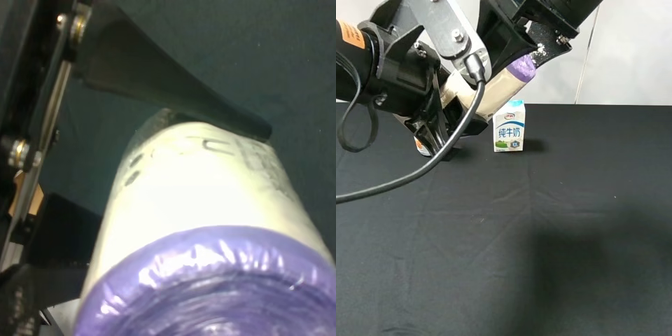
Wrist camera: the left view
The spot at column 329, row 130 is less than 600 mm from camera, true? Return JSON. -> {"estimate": true}
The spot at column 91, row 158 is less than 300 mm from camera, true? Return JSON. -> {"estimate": false}
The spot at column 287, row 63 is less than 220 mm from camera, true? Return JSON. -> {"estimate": false}
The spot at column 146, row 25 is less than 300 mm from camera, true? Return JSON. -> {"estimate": false}
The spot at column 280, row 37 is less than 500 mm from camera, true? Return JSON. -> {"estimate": true}
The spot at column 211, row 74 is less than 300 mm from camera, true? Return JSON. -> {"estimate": false}
